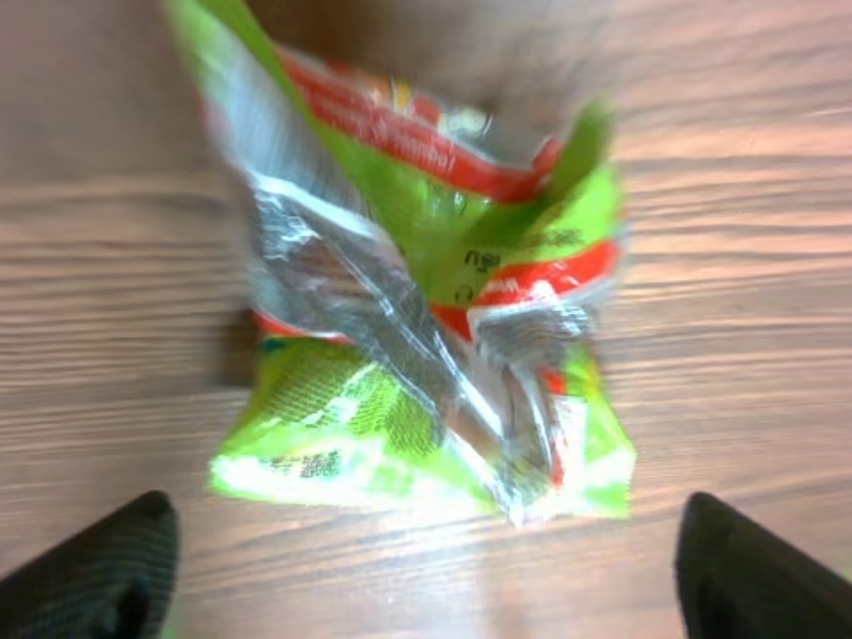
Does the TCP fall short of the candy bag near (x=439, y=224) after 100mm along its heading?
No

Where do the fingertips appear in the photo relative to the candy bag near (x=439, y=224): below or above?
Below

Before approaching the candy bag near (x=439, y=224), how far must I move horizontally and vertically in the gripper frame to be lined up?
Right 5mm and up 31mm

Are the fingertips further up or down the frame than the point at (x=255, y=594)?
Up

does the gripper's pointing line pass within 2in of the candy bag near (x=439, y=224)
Yes

